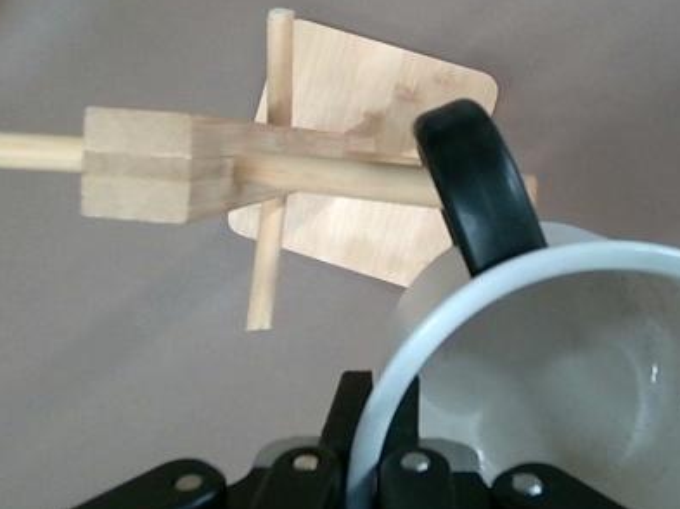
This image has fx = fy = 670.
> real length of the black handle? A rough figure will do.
3 cm
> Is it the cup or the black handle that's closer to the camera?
the black handle
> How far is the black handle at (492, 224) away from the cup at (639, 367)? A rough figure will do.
10 cm
